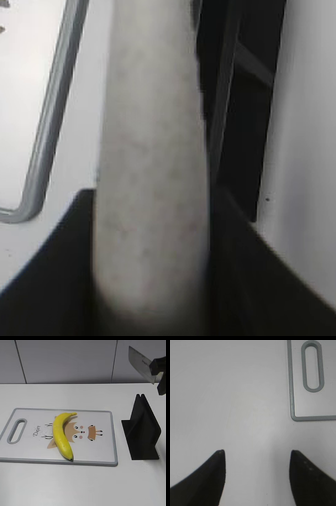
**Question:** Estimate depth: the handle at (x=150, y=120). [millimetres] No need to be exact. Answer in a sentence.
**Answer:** The camera sees the handle at (x=150, y=120) at a depth of 94 mm.

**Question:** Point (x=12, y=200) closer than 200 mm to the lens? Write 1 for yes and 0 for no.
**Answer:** 0

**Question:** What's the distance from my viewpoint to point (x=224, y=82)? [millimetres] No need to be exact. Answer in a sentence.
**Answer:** Relative to the camera, point (x=224, y=82) sits at a depth of 216 mm.

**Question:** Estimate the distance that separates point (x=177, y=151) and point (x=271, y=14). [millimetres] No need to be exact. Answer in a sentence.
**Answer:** A straight line from point (x=177, y=151) to point (x=271, y=14) would be 256 mm long.

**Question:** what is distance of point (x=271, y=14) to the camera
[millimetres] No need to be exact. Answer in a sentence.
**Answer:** The distance between the lens and point (x=271, y=14) is 329 mm.

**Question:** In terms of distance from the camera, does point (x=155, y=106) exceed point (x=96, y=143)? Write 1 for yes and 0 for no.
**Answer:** 0

